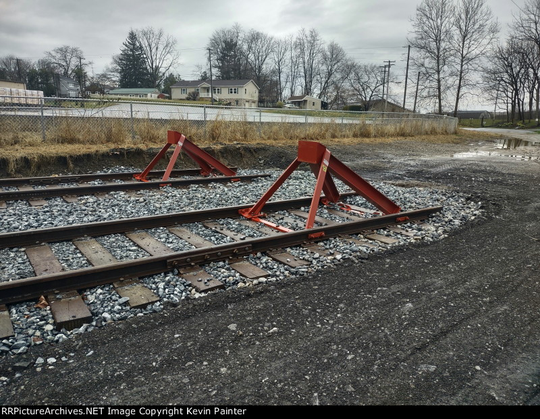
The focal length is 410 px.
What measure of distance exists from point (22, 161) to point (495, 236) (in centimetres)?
1142

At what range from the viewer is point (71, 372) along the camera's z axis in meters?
2.88

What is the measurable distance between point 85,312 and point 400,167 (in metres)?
13.3

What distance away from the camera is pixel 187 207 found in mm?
7809

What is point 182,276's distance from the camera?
454 centimetres

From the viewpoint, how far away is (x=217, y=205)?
800 centimetres

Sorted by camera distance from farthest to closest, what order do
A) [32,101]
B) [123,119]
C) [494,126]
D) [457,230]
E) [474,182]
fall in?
[494,126] → [32,101] → [123,119] → [474,182] → [457,230]

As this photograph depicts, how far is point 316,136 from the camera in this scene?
822 inches

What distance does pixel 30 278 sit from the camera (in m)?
3.82

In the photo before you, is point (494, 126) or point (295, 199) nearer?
point (295, 199)

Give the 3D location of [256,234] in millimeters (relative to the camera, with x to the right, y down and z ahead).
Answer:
(-197, 369, 6129)

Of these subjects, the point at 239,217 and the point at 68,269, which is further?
the point at 239,217

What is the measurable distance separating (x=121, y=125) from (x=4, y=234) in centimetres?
971

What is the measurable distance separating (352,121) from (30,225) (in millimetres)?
21276

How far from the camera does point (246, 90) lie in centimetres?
7681

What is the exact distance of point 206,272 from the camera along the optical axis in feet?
15.3

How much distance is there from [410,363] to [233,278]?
6.86 feet

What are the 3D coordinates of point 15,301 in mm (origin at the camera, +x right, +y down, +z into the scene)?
(-2325, 837, 3748)

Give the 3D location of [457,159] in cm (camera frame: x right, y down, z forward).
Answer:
(837, -225, 1831)

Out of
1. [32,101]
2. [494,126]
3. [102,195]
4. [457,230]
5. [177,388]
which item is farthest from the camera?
[494,126]

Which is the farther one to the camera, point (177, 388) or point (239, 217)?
point (239, 217)

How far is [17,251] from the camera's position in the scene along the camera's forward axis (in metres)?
5.08

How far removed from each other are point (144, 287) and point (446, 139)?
3008 centimetres
